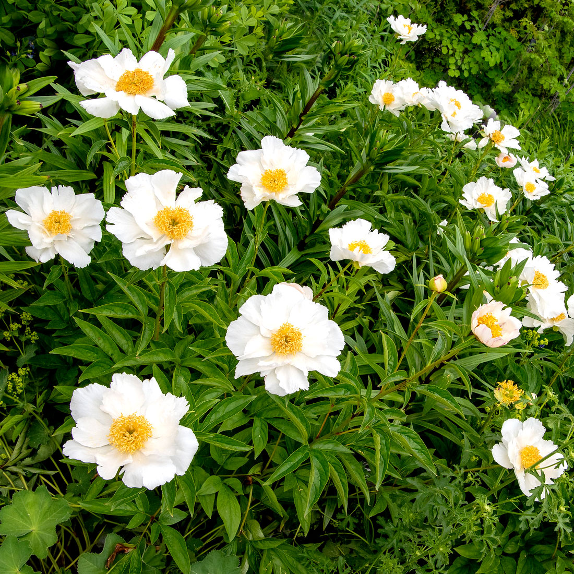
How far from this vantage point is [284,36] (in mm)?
2588

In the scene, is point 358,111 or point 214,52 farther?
point 358,111

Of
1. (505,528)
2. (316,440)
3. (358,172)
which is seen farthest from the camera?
(358,172)

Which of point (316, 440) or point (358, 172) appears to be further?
point (358, 172)

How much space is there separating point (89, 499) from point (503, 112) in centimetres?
603

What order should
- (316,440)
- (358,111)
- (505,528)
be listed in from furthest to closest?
(358,111), (505,528), (316,440)

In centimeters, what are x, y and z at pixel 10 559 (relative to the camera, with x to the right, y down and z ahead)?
(-76, 74, 133)

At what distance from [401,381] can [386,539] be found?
2.10 ft

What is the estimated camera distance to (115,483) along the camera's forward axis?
1.50 meters

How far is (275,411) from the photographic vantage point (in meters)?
1.66

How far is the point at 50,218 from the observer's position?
1546 millimetres

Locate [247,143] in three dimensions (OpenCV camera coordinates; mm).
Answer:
(-215, -783, 2652)

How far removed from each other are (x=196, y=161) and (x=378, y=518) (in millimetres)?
1809

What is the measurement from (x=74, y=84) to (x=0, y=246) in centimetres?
124

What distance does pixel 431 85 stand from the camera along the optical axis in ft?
17.4

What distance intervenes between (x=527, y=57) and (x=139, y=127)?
223 inches

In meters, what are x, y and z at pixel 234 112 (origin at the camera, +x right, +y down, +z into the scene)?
(-0.29, -0.95, 2.66)

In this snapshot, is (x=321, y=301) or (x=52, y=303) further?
(x=321, y=301)

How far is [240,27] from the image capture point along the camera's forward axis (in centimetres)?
263

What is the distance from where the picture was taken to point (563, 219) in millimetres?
3627

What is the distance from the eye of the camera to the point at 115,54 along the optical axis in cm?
199

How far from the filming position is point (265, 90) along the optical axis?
2898mm

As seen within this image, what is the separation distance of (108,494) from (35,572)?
1.14 feet
